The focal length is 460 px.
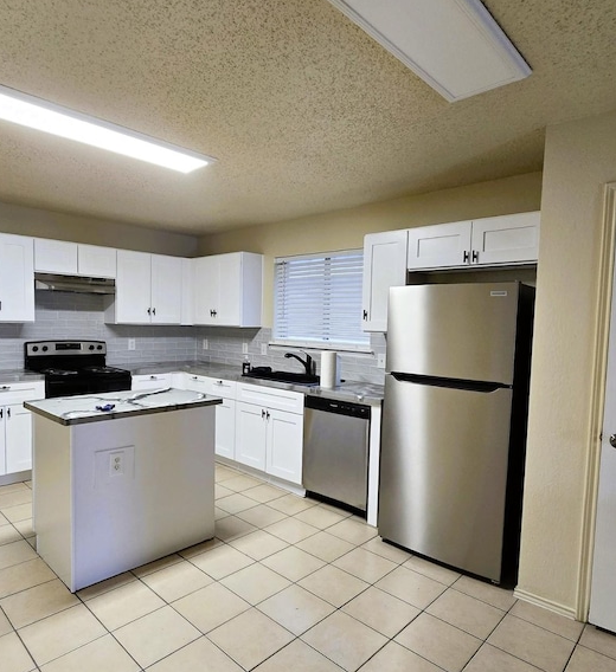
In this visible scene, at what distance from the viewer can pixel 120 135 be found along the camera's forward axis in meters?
2.48

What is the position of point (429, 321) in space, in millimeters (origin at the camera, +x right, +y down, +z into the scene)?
(716, -84, 2709)

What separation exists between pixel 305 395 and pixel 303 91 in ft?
7.25

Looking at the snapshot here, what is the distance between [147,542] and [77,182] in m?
2.54

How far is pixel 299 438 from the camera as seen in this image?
3649mm

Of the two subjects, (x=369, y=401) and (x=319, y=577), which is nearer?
(x=319, y=577)

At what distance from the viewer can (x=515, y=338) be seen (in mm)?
2428

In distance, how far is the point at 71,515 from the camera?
7.51 feet

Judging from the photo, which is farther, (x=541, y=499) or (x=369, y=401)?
(x=369, y=401)

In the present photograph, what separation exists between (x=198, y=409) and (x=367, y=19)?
217cm

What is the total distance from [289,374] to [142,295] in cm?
180

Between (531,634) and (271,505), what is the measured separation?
6.32 ft

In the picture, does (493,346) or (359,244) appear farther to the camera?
(359,244)

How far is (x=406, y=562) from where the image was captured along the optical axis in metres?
2.73

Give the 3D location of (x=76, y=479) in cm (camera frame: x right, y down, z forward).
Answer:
(-117, 73, 230)

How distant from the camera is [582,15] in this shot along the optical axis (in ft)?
4.94

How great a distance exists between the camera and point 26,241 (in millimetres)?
3953

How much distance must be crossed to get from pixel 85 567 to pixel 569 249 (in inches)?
115

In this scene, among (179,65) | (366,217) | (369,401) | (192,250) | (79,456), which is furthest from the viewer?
(192,250)

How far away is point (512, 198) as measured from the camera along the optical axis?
304cm

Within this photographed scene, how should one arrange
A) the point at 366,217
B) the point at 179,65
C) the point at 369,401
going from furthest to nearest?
the point at 366,217 → the point at 369,401 → the point at 179,65

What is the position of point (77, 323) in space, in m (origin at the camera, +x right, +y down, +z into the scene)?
(-2.31, -0.12, 4.59)

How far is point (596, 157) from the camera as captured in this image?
216 centimetres
